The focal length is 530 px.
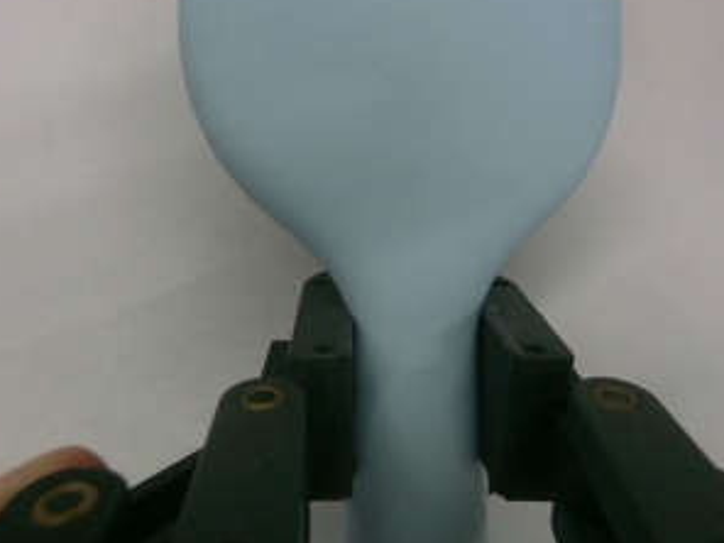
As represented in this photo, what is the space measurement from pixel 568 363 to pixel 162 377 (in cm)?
9.9

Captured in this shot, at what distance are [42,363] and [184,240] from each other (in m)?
0.046

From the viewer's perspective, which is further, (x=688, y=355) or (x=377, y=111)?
(x=688, y=355)

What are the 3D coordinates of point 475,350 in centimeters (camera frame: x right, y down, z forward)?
(1.9, 1.3, 8.7)

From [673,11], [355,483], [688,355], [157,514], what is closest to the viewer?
[157,514]

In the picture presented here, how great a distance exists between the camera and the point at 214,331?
0.134 m

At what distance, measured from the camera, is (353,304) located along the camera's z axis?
8.3 centimetres

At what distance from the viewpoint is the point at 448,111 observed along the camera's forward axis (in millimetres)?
72

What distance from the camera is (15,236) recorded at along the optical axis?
138 mm

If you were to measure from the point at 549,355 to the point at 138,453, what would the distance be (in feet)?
0.337

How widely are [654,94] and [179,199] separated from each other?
134 millimetres

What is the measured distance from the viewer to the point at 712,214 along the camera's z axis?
14.1cm

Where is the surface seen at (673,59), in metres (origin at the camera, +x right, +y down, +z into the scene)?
(0.089, -0.060, 0.151)

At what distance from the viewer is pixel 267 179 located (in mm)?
75

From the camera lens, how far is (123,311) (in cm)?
13.5

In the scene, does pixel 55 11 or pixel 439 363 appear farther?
pixel 55 11

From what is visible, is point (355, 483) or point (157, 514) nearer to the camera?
point (157, 514)

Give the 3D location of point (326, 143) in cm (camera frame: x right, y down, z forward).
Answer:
(-0.5, -1.8, 7.3)

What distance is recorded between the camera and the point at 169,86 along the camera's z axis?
0.148 m

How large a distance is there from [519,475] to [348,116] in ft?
0.184

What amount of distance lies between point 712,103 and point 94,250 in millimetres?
174

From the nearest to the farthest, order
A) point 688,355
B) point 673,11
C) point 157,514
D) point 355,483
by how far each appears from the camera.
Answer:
point 157,514 → point 355,483 → point 688,355 → point 673,11

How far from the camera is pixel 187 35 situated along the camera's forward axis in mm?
73
